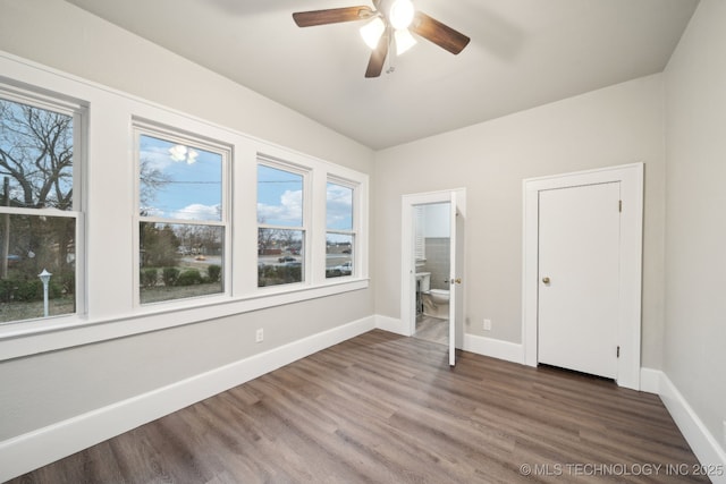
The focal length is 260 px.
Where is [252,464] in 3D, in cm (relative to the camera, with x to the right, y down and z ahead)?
(-65, 130, 154)

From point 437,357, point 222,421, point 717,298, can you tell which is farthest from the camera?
point 437,357

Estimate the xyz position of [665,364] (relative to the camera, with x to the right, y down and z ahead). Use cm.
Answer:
(246, 100, 215)

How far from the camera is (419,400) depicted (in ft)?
7.12

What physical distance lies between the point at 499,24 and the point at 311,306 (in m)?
2.98

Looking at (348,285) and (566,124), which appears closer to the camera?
(566,124)

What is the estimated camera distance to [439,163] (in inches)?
135

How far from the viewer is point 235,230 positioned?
239 cm

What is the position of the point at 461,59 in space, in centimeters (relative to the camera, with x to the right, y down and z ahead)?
(77, -143, 207)

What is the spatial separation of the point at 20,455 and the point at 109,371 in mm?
475

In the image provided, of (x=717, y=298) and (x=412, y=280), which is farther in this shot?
(x=412, y=280)

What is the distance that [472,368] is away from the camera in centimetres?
272

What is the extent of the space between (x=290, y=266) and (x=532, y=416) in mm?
2570

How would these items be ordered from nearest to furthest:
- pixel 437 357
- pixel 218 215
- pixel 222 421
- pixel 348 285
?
pixel 222 421 < pixel 218 215 < pixel 437 357 < pixel 348 285

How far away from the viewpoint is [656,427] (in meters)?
1.83

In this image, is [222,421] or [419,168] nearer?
[222,421]

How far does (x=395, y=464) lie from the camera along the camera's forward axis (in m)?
1.54

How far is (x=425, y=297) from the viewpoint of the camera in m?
4.72

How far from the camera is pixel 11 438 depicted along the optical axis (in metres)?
1.44

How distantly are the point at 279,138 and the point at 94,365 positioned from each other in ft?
7.60

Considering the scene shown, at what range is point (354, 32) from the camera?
1821mm

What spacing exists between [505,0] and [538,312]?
105 inches

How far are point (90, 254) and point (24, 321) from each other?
48 cm
